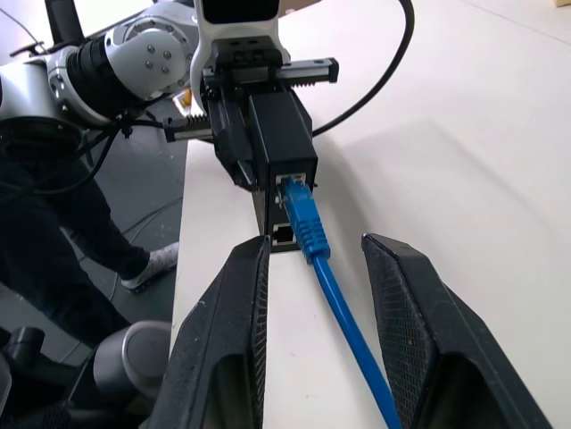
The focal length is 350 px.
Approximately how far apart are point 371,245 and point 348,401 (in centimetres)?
11.8

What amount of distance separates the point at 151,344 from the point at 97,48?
0.29m

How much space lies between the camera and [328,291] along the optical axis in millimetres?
110

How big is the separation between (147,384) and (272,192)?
0.32m

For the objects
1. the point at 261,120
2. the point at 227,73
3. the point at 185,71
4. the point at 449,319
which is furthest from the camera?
the point at 185,71

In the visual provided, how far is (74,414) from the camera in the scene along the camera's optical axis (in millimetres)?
357

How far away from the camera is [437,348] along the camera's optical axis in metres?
0.06

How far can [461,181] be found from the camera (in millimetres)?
243

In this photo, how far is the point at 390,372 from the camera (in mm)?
78

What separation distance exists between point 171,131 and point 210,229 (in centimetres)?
10.4

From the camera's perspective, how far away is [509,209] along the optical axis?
0.22m

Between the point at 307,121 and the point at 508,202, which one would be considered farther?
the point at 508,202

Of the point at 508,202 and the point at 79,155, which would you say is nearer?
the point at 508,202

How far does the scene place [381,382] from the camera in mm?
82

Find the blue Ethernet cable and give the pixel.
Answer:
[343, 313]

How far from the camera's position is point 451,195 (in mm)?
239

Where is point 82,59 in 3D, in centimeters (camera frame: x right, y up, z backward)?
(-14.8, 11.5, -25.7)

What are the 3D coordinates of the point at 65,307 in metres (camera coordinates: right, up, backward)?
(-0.533, -0.229, -0.854)
